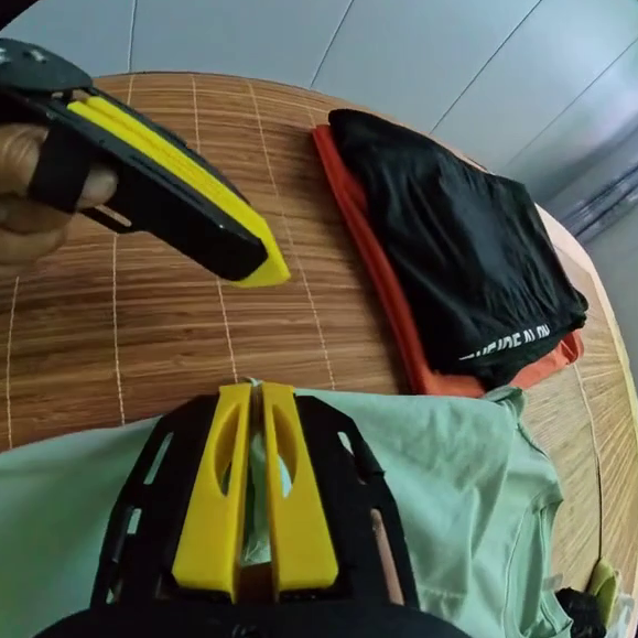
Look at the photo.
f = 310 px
> What is the depth value of the point at (2, 547)?
The distance from the camera to the point at (2, 547) is 3.0 inches.
> Depth to the point at (151, 547), please.
Relative to the camera, the point at (151, 547) sits at a depth of 1.9 inches.
> How far from the camera would you say the point at (419, 252) is?
From the viewpoint of this photo, the point at (419, 252) is 11.2 inches away.
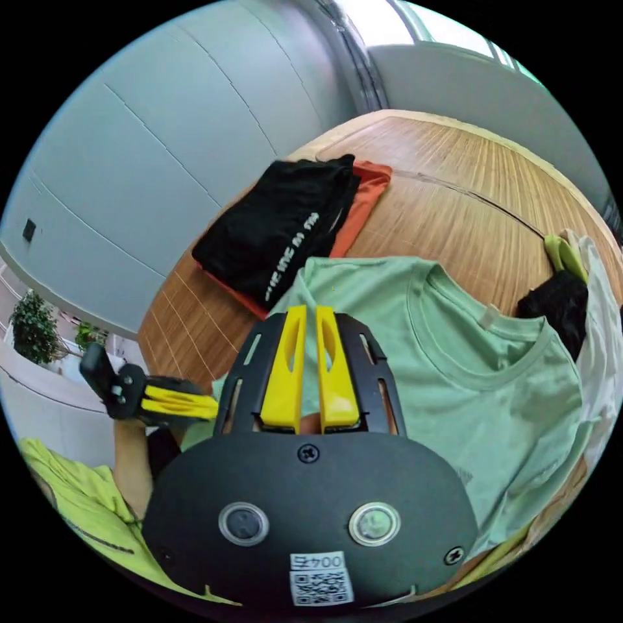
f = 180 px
> What is the depth value of the point at (297, 313)?
The distance from the camera to the point at (297, 313) is 4.4 inches.
> Depth to the point at (422, 374), please.
Relative to the camera, the point at (422, 374) sits at a depth of 7.7 inches.
> How far from the camera would you say the point at (307, 189) is?
From the viewpoint of this photo, the point at (307, 189) is 12.0 inches away.
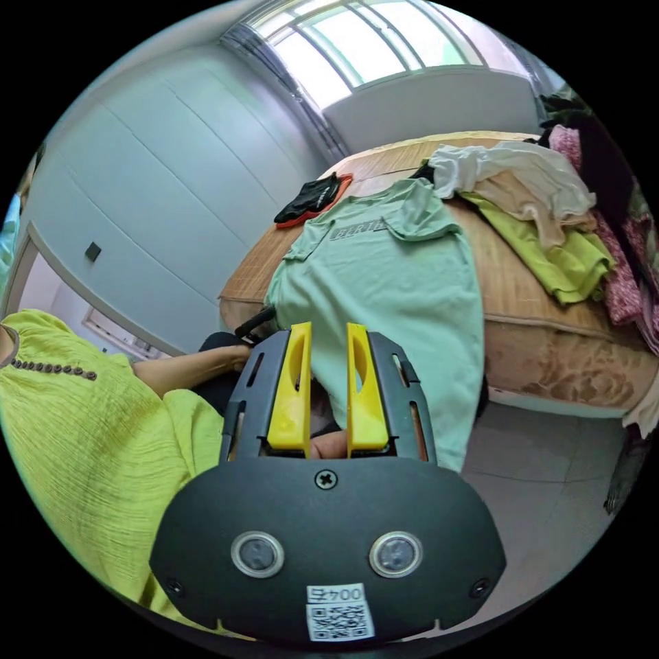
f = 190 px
> What is the depth value of the point at (351, 171)?
The distance from the camera to the point at (351, 171) is 36.8 inches.
> Depth to the point at (270, 296), please.
Relative to the camera, the point at (270, 296) sits at a depth of 22.0 inches.
> How far from the camera would you say the point at (198, 240) is?
From the viewpoint of this photo, the point at (198, 240) is 44.8 inches away.
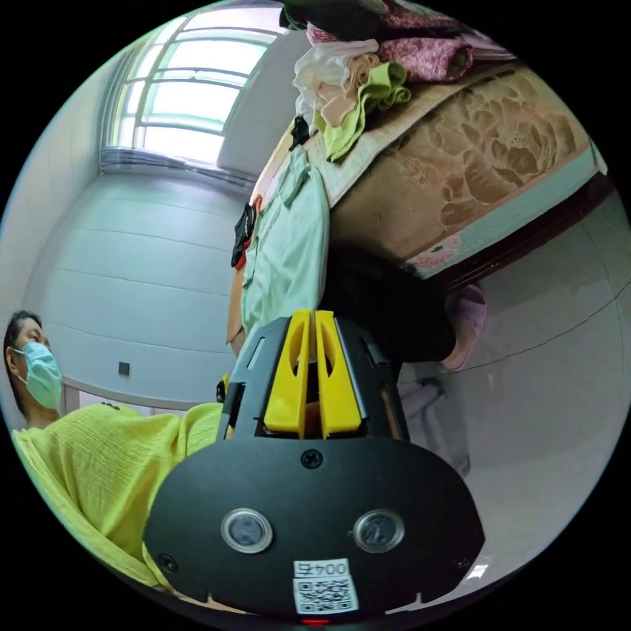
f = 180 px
> What is the depth value of the point at (340, 394)?
The distance from the camera to the point at (340, 394) is 2.7 inches.
> Depth to the point at (215, 284), please.
Relative to the camera, the point at (215, 284) sits at a depth of 65.5 inches.
> How far from the camera would you say the point at (229, 189) is?
From the viewpoint of this photo, the point at (229, 189) is 79.8 inches away.
